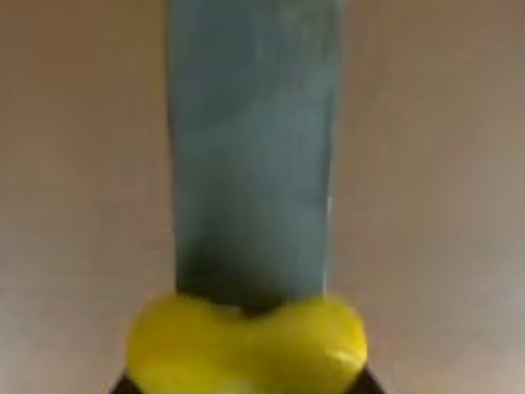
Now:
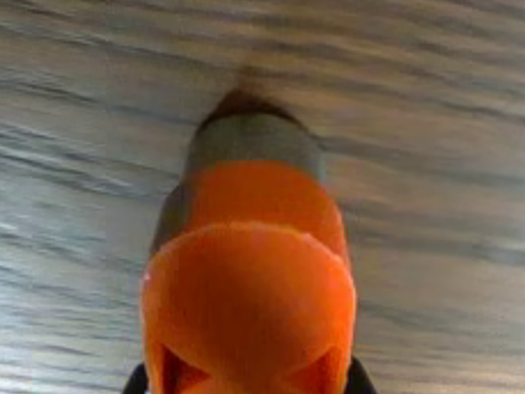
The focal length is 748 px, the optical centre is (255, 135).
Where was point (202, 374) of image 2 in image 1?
moved
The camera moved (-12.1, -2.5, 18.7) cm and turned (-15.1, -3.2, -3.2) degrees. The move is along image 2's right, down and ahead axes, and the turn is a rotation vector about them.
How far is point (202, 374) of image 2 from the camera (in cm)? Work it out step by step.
Same point in image 1: it moved, so can't triangulate
Depth by eye: about 6.3 cm
